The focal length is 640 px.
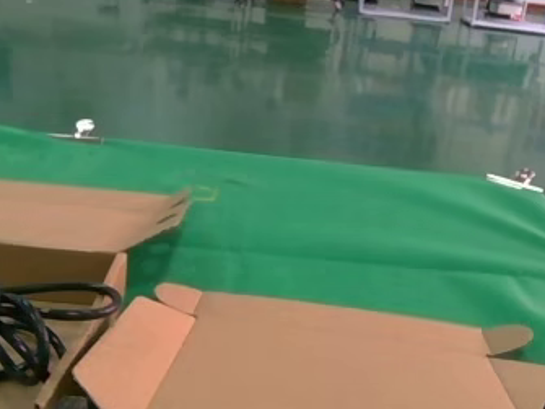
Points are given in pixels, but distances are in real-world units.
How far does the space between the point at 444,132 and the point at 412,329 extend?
9.593ft

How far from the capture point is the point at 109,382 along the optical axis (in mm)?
375

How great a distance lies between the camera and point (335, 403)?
40.4 cm

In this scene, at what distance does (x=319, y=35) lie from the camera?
4770 millimetres

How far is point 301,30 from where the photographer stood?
4885 mm

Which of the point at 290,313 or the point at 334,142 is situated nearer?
the point at 290,313

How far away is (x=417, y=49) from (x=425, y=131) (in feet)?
5.317

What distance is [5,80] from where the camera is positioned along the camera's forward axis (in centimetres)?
333.6

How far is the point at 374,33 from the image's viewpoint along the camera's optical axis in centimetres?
496.1

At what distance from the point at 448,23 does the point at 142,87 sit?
10.091ft

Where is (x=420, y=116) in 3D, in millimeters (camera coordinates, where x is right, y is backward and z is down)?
(809, -3450, -481)

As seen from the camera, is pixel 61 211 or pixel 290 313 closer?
pixel 290 313

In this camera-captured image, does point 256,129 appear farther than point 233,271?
Yes

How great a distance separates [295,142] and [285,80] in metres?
0.902

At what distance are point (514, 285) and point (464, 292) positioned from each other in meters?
0.056

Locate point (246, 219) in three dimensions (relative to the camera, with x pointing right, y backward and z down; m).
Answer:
(-0.028, -0.692, 0.015)

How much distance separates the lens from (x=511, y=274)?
2.075 feet

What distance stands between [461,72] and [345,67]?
0.826 m

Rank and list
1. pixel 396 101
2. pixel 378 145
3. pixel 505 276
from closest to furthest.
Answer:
pixel 505 276 → pixel 378 145 → pixel 396 101

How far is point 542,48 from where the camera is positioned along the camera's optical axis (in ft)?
16.554

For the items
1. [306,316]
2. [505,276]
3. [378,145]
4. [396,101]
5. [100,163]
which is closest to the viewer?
[306,316]

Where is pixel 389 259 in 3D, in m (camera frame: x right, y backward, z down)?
(0.116, -0.641, 0.054)

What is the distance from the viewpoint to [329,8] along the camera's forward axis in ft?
17.858
